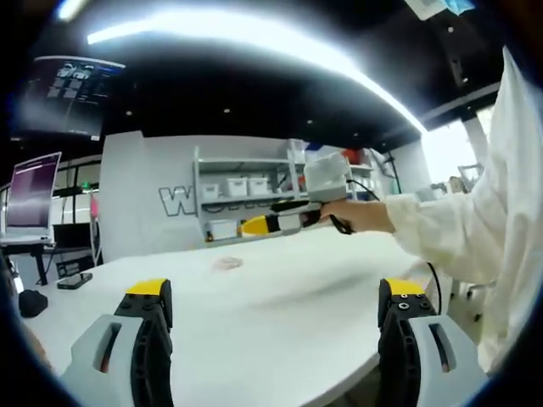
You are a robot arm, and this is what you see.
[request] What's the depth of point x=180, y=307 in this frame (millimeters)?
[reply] Close to 223 mm.
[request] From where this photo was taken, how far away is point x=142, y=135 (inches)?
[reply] Looks like 90.7 in.
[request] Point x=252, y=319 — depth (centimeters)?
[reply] Somewhere near 19.1 cm.
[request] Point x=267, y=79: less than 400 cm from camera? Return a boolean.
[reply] True
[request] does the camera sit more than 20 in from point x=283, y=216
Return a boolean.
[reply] False
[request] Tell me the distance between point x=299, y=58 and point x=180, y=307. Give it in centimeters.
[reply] Close to 254.1 cm.
